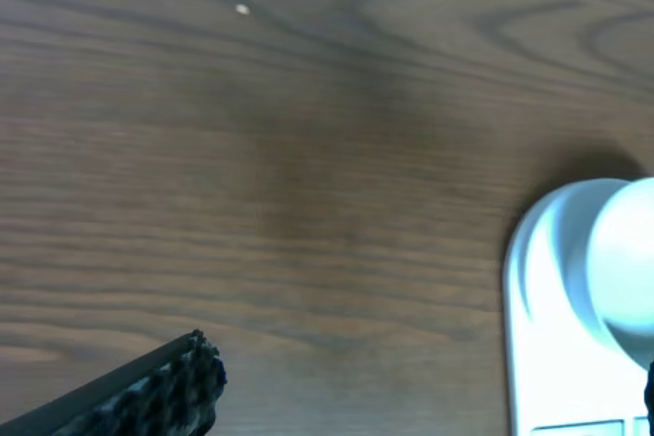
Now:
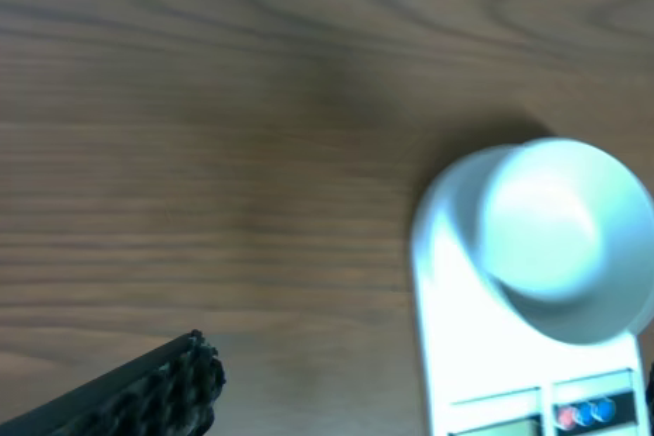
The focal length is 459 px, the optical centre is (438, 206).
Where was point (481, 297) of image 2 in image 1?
[572, 324]
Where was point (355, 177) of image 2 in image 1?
[452, 197]
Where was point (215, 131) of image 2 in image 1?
[328, 143]
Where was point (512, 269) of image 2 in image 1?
[605, 300]
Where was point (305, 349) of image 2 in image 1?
[398, 358]
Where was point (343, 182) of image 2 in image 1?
[441, 200]
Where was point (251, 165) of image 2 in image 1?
[358, 177]
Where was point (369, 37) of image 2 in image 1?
[471, 63]
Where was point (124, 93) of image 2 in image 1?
[251, 103]
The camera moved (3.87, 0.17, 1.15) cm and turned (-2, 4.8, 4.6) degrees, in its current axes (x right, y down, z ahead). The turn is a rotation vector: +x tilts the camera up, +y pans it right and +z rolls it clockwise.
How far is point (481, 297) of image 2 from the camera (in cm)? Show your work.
Same point in image 1: (572, 324)
Lens distortion: small
Without the rotation = (572, 324) rotated by (2, -4.8, -4.6) degrees = (538, 296)
Parallax in x = 538 - 481 = 57 px
Pixels from centre = 538 - 438 = 100 px
Depth = (focal length · move right - pixels from centre · move ahead) / parallax = (459 · 3.87 - 100 · 1.15) / 57 = (1776.33 - 115) / 57 = 1661.33 / 57 = 29.1 cm
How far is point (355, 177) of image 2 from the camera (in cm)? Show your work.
Same point in image 1: (452, 197)
Lens distortion: small
Without the rotation = (452, 197) rotated by (2, -4.8, -4.6) degrees = (412, 181)
Parallax in x = 412 - 355 = 57 px
Pixels from centre = 412 - 438 = -26 px
Depth = (focal length · move right - pixels from centre · move ahead) / parallax = (459 · 3.87 - (-26) · 1.15) / 57 = (1776.33 - (-29.9)) / 57 = 1806.23 / 57 = 31.7 cm
